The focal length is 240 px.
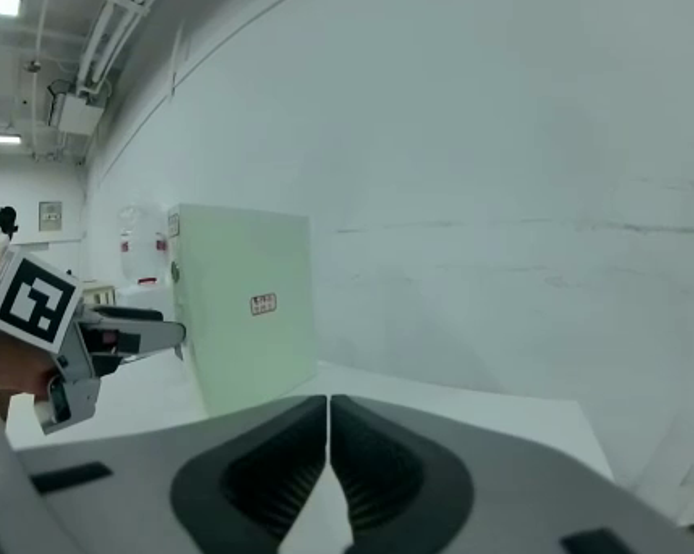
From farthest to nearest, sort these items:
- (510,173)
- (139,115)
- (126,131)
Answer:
1. (126,131)
2. (139,115)
3. (510,173)

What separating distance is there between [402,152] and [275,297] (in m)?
0.496

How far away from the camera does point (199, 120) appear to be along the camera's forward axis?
3.296 ft

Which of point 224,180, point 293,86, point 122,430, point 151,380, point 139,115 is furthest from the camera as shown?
point 139,115

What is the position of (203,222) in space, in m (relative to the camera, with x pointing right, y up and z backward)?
(-0.180, 0.070, -0.273)

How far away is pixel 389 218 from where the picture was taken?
636mm

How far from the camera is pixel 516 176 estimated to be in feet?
1.586

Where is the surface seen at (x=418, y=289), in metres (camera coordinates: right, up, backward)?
(0.183, -0.033, -0.620)

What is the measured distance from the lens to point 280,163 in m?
0.783

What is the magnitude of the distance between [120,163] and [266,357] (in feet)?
9.404

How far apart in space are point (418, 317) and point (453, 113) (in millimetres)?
528

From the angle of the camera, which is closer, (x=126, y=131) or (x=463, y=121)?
(x=463, y=121)

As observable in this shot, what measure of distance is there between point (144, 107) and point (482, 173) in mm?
2513

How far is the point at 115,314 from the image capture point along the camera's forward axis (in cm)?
22.1

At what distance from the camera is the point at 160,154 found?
1.240m

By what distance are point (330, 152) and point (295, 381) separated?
0.635 metres

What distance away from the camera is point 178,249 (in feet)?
0.851

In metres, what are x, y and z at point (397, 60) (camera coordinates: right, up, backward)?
(0.156, 0.617, -0.559)

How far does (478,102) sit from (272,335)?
69.8 cm

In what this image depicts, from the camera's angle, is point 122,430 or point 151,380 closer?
point 122,430

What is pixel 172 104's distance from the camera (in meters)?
1.155

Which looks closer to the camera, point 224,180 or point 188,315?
point 188,315

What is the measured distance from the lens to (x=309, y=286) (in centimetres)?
44.2
